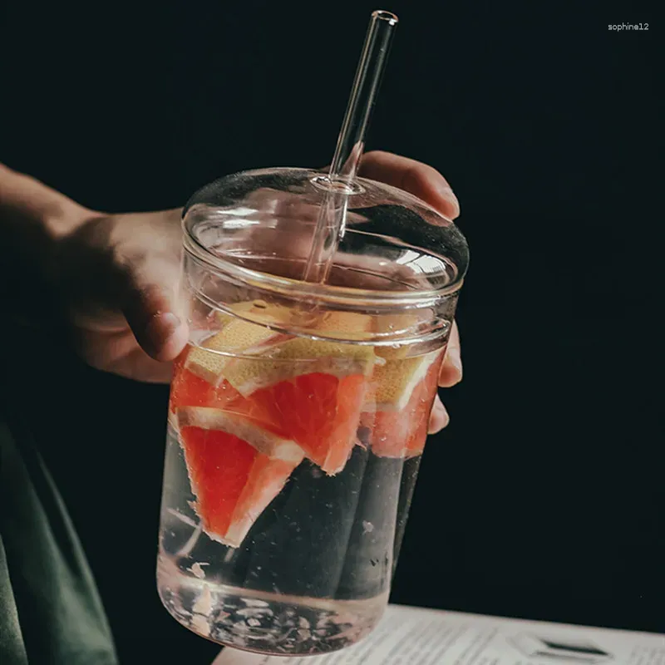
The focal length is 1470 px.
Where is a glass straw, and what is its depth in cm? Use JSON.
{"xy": [349, 148], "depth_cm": 47.6}
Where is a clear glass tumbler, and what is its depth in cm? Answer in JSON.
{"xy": [300, 408], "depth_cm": 43.2}
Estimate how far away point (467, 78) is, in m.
0.699
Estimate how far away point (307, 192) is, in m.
0.465
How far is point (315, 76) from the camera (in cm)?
71.0
